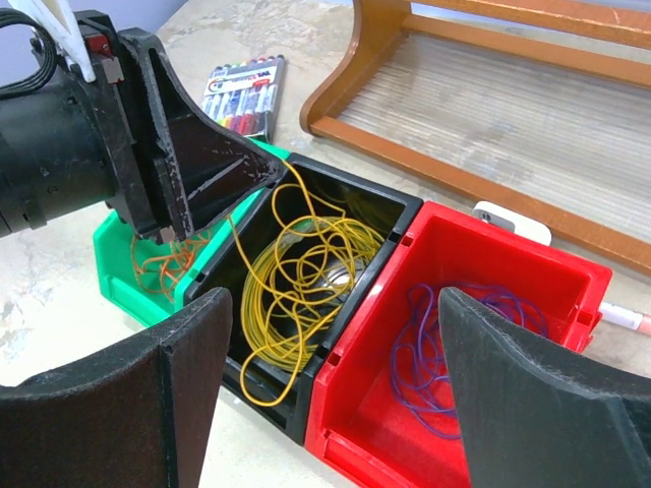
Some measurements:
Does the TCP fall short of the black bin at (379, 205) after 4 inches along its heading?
Yes.
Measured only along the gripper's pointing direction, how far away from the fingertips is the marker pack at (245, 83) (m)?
Approx. 0.404 metres.
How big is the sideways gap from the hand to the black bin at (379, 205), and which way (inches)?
It's 1.3 inches right.
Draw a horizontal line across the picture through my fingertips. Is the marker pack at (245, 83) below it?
No.
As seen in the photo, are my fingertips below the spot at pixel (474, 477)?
No.
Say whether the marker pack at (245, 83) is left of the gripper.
Yes.
